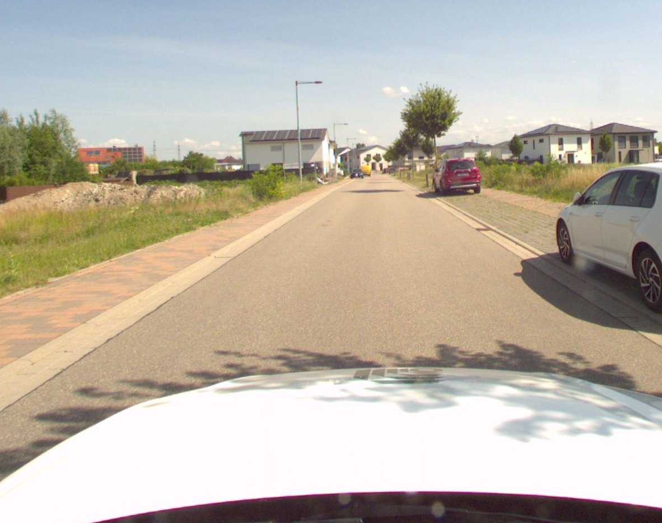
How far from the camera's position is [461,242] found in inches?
408

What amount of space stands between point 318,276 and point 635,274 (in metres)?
4.00

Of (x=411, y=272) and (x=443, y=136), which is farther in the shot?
(x=443, y=136)

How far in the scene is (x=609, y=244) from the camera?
6.16 m

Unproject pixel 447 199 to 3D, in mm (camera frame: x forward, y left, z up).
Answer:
(21339, -4781, 2408)

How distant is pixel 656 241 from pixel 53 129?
6989 centimetres

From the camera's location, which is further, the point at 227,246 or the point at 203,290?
the point at 227,246

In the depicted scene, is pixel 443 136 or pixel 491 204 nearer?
pixel 491 204

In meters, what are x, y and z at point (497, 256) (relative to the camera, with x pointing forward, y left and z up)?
(8.71, -2.76, 0.07)

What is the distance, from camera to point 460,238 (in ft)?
35.4

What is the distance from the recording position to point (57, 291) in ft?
24.5

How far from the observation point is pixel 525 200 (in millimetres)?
18545

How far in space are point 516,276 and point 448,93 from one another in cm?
2451

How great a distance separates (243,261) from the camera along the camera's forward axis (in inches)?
366

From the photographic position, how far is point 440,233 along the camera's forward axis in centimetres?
1166

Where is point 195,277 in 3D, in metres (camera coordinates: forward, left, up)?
(8.02, 1.83, -0.18)

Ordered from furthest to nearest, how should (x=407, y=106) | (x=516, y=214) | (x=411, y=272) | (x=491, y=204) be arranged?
(x=407, y=106)
(x=491, y=204)
(x=516, y=214)
(x=411, y=272)

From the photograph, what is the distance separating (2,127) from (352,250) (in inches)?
2096

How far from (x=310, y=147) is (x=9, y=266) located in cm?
6974

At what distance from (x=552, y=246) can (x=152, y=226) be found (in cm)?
935

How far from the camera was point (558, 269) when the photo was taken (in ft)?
24.6

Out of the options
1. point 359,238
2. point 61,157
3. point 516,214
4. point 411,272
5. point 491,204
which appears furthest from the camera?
point 61,157

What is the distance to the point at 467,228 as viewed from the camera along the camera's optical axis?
12.5 metres
